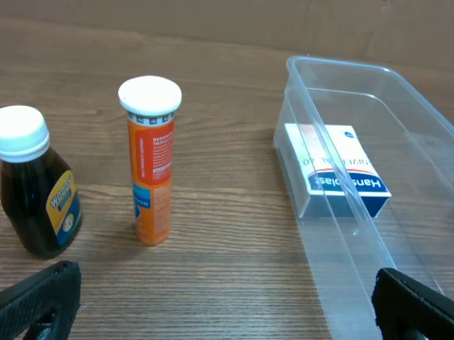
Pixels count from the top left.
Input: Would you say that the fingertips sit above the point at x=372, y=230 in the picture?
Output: No.
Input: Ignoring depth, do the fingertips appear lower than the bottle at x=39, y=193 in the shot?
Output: Yes.
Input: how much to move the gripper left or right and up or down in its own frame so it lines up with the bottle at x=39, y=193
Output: Go 11.7 centimeters to the left and 2.4 centimeters down.
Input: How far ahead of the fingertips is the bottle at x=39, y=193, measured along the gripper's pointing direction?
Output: Approximately 9.4 centimeters.
